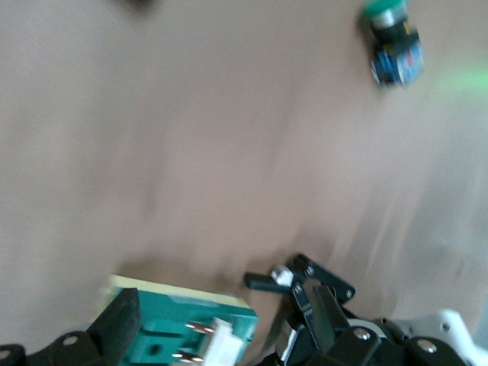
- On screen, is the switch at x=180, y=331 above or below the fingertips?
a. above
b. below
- b.
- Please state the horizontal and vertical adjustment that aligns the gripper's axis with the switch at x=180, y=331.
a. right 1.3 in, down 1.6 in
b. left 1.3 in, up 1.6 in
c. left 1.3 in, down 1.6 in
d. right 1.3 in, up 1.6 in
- c.
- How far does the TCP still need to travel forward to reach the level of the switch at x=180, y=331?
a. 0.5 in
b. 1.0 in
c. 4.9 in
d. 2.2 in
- b.
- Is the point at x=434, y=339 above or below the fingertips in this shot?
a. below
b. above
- a.
